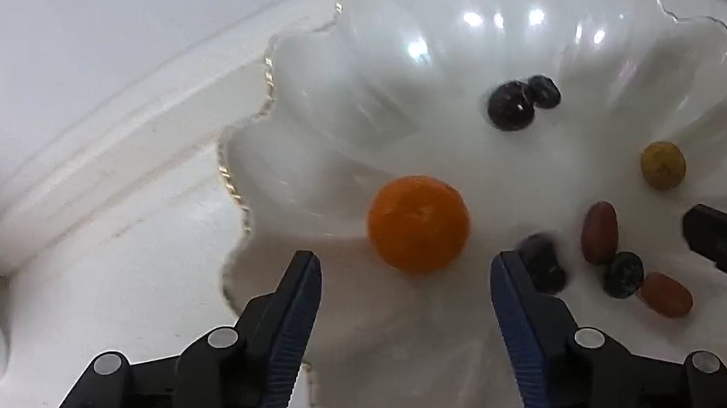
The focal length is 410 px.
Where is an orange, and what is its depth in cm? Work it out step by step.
Pixel: (419, 223)
Opposite edges: (370, 206), (466, 244)
Size in pixels = √((466 − 370)² + (244 − 206)²) = 103 px
Real size ≈ 4.5 cm
Distance from the camera = focal length × real size ÷ size in pixels = 410 × 4.5 ÷ 103 = 17.9 cm
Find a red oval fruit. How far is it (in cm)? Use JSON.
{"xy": [667, 295], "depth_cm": 15.4}
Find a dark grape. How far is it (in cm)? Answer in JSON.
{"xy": [541, 263], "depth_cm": 16.4}
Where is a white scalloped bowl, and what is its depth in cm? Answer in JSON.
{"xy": [545, 23], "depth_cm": 23.7}
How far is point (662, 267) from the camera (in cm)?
17.2
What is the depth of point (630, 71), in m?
0.22
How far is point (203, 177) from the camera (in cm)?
24.0
